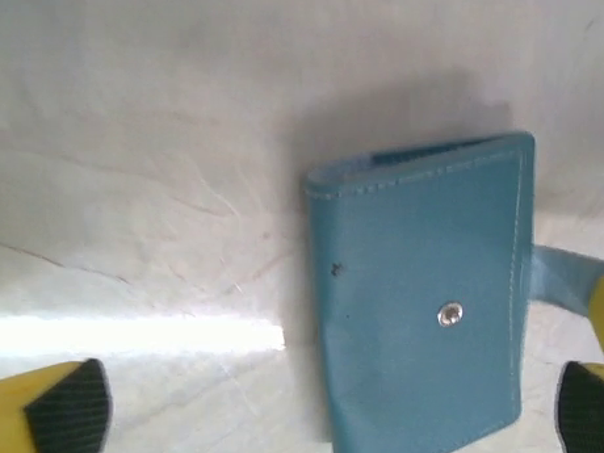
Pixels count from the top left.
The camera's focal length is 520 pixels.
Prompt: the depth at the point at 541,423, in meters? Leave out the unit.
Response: 0.253

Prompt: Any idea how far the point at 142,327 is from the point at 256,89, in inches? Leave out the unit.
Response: 2.7

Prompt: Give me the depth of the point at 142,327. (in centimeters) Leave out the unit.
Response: 13.7

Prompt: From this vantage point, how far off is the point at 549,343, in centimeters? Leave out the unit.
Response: 23.4

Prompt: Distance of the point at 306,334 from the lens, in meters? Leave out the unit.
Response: 0.164

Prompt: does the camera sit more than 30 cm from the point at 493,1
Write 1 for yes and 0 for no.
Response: 0

